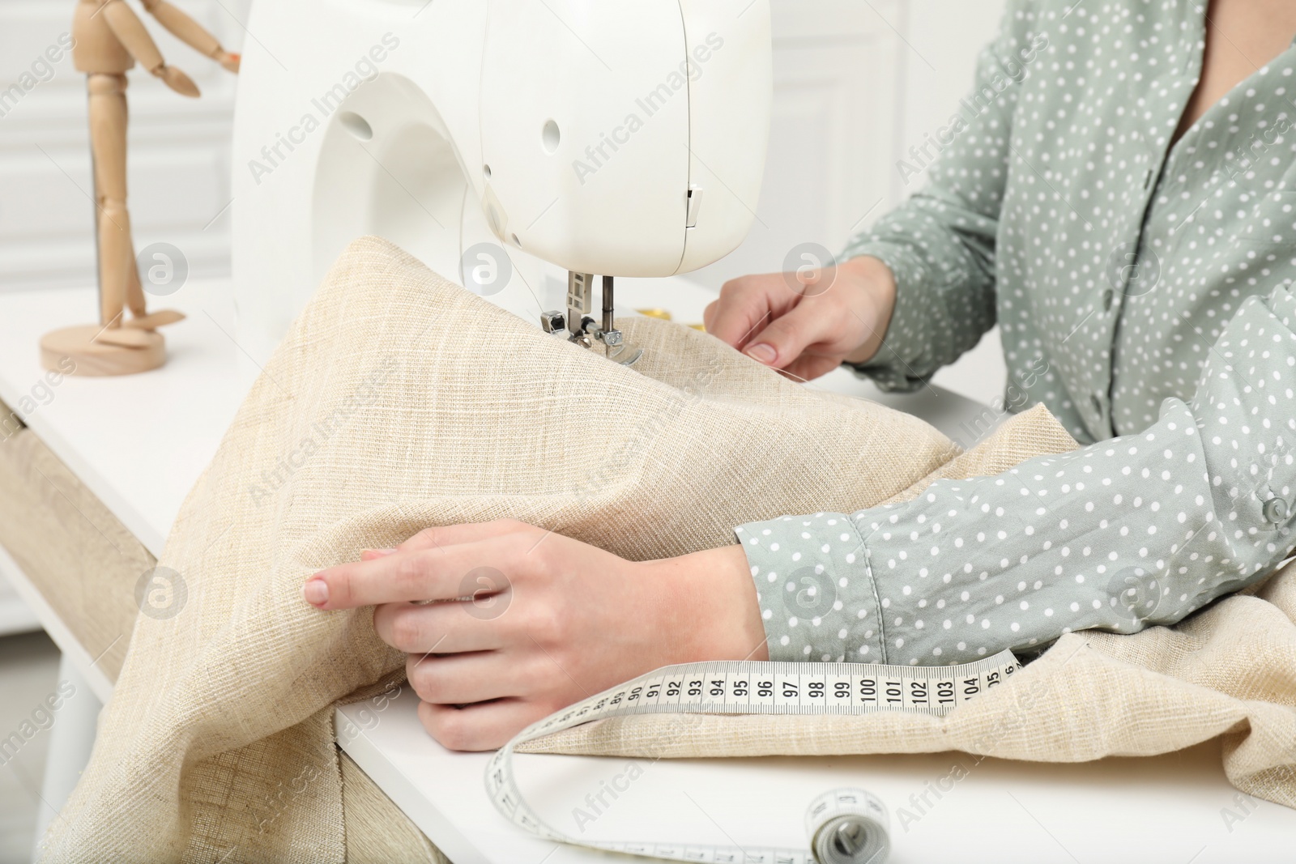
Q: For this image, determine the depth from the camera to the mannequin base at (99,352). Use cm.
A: The mannequin base at (99,352) sits about 104.6 centimetres away.
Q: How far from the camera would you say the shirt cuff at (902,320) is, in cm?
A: It's about 108.4 centimetres away.
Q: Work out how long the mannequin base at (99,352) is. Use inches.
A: I'd put the mannequin base at (99,352) at 3.0 inches.
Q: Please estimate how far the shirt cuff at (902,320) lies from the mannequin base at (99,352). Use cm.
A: Looks like 48.7 centimetres.
